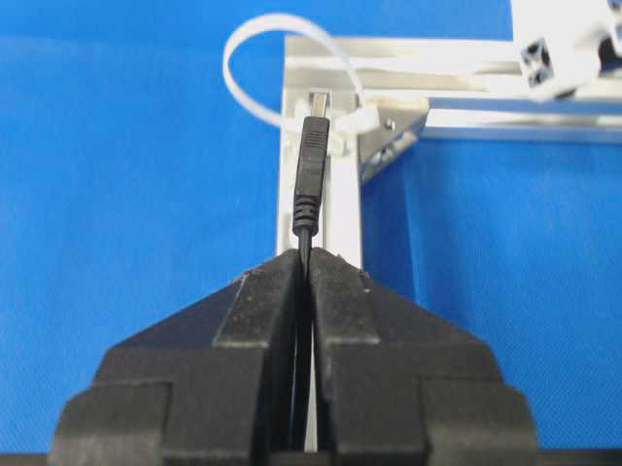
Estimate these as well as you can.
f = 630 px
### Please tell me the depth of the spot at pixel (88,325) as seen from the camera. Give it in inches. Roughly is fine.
9

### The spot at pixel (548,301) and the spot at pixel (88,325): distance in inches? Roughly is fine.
6

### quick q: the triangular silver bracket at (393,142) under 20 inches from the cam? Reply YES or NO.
YES

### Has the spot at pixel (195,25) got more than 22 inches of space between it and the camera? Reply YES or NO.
NO

